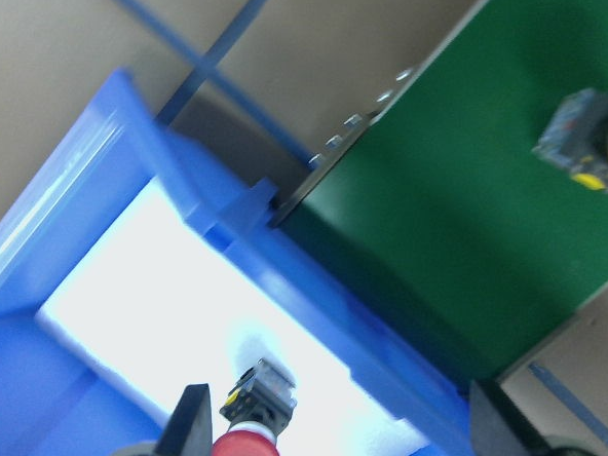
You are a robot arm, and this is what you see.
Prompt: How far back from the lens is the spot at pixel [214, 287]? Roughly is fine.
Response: 31 cm.

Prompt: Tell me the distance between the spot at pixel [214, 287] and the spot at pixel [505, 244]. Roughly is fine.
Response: 18 cm.

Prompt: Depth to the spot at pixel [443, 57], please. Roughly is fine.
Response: 24 cm.

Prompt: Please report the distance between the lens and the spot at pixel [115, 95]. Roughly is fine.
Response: 26 cm.

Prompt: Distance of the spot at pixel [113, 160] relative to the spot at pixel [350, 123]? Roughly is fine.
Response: 15 cm.

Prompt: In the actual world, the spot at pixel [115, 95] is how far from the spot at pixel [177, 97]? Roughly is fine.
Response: 6 cm.

